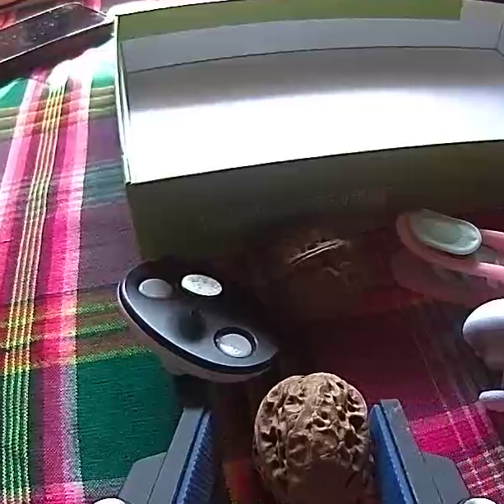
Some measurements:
> In a mirrored, selfie-style preview of this shot, which way from the walnut seen at (312, 426) is the black disc gadget seen at (206, 325): right or left?
A: left B: right
B
> Printing this photo line by line beginning at the top, would the black disc gadget seen at (206, 325) start printing later than the walnut seen at (312, 426)?
A: yes B: no
B
> Suppose the image is rotated 180 degrees. Which of the walnut seen at (312, 426) or the black disc gadget seen at (206, 325) would end up nearer the bottom edge?
A: the walnut B: the black disc gadget
B
> If the image is cropped to the columns between its right edge and the black disc gadget seen at (206, 325)'s center, is the walnut seen at (312, 426)'s center inside the crop?
A: no B: yes
B
